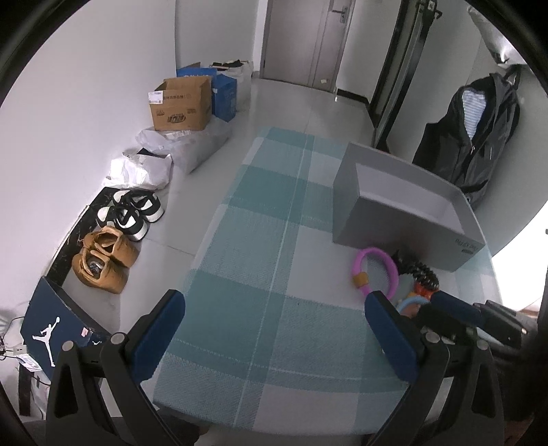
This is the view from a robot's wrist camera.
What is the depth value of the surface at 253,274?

roughly 17.1 centimeters

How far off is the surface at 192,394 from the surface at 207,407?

roughly 1.3 centimeters

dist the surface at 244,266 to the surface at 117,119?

roughly 91.3 centimeters

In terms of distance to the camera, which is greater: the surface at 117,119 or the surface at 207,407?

the surface at 117,119

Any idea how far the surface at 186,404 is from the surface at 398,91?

roughly 112.0 centimeters

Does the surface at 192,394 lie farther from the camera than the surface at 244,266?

no

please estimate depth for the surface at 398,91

roughly 65.7 centimeters

